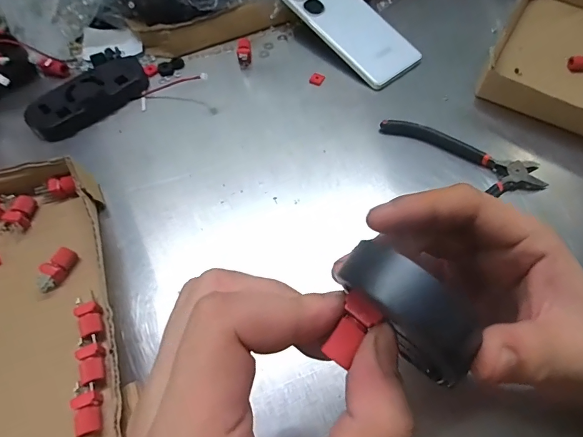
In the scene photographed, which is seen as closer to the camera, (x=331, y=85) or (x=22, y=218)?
(x=22, y=218)

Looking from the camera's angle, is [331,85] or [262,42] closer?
[331,85]

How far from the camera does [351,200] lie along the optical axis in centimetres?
33.7

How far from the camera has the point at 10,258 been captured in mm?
328

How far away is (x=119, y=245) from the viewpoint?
1.058ft

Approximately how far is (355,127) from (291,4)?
0.167 meters

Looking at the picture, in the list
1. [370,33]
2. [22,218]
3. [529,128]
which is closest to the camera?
[22,218]

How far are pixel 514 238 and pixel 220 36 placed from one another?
0.396m

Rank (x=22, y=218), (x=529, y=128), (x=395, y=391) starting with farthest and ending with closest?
(x=529, y=128)
(x=22, y=218)
(x=395, y=391)

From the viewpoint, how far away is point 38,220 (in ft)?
1.116

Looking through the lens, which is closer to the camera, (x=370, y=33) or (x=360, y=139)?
(x=360, y=139)

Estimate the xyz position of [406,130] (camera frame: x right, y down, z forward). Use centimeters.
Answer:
(10.9, -8.4, 36.7)

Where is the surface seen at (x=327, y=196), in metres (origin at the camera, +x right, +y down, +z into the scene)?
(0.031, -0.020, 0.341)

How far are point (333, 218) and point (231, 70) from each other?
21.4 centimetres

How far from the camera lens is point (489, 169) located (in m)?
0.345

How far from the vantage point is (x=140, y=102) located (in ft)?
1.341

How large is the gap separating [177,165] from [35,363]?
185 millimetres

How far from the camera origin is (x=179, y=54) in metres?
0.442

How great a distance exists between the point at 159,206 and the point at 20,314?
12.7 centimetres

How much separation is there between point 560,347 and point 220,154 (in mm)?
304

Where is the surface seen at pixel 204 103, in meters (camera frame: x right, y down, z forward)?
(-0.088, -0.118, 0.409)

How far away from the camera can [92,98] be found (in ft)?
1.290

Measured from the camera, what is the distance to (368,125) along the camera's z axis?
0.381 meters
